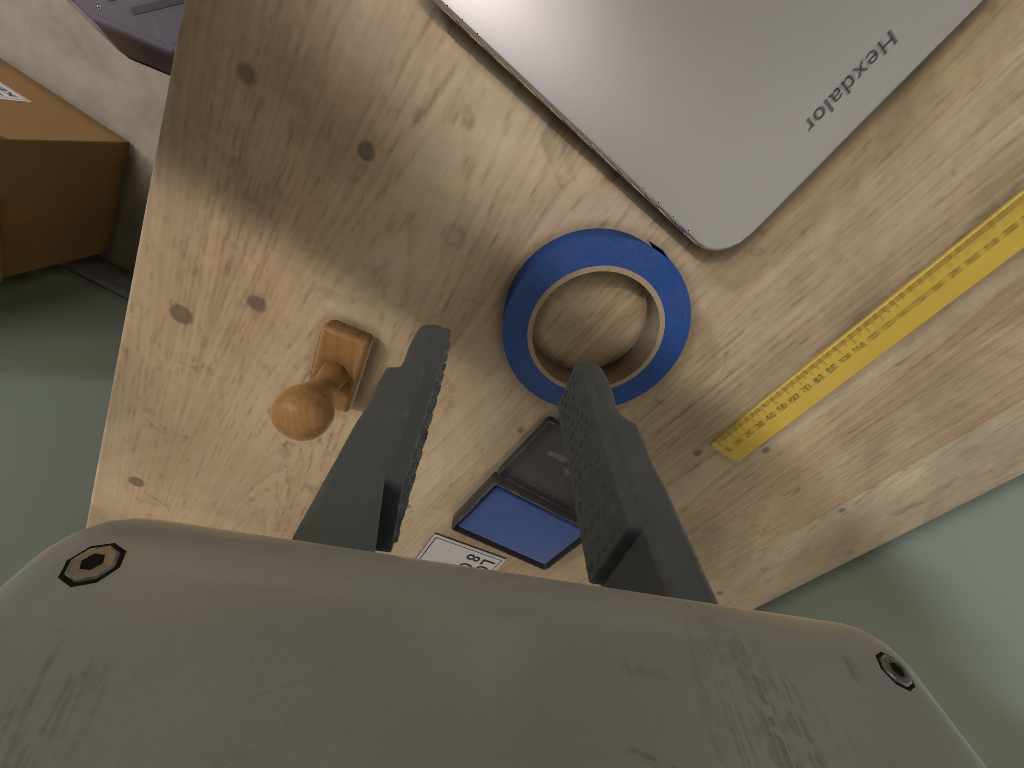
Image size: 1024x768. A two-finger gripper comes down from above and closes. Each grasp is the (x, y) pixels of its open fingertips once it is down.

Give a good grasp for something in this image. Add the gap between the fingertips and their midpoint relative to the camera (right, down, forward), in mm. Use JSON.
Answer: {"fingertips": [[270, 379], [360, 413]], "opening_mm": 53, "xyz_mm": [-116, 8, 224]}

